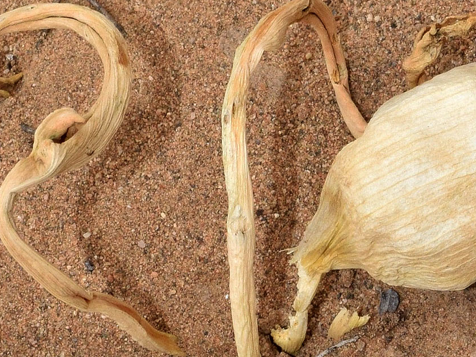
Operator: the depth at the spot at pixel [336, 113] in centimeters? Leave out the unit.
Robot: 25.9
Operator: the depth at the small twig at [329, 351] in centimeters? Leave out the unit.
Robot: 24.9
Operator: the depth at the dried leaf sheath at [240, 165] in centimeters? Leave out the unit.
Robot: 22.9
